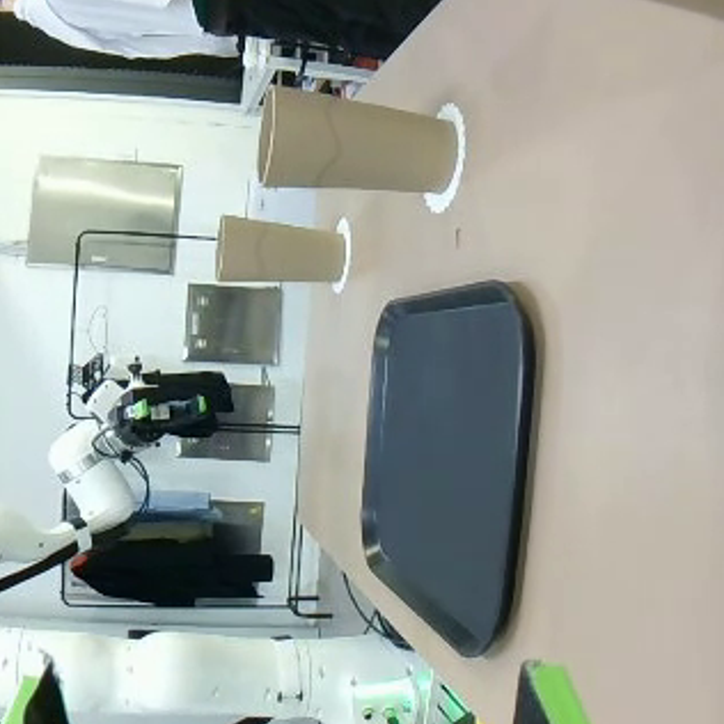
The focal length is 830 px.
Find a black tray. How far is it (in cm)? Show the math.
Pixel: (450, 408)
Edges: (435, 628), (460, 290)
Apparent size = √((460 − 435)² + (628 − 290)²) = 339 px
Real size ≈ 26.2 cm
Distance from the camera = focal length × real size ÷ apparent size = 830 × 26.2 ÷ 339 = 64.1 cm
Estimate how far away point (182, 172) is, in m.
4.33
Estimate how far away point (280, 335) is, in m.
4.47
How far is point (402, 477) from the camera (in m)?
0.75
